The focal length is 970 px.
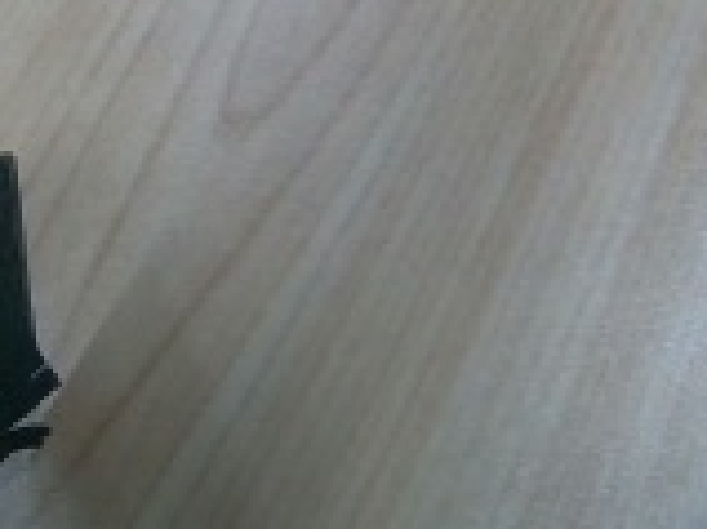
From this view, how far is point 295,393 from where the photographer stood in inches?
4.07

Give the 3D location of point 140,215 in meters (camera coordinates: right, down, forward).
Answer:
(-0.024, -0.006, 0.111)

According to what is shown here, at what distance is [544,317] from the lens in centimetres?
10.4

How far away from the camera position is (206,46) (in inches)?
4.62

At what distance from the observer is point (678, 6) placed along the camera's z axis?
0.116m

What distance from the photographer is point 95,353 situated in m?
0.106

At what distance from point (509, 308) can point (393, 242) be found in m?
0.015

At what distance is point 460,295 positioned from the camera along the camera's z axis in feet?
0.347

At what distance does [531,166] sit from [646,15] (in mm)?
25

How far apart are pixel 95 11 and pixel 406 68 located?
0.132 ft

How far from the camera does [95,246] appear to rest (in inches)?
4.33

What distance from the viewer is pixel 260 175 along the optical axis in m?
0.112

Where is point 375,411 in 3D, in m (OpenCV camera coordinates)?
(0.002, 0.015, 0.102)

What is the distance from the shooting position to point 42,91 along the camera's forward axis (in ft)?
0.383

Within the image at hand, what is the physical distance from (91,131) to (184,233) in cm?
1.8

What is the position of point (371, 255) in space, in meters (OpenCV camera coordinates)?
(0.002, -0.001, 0.108)
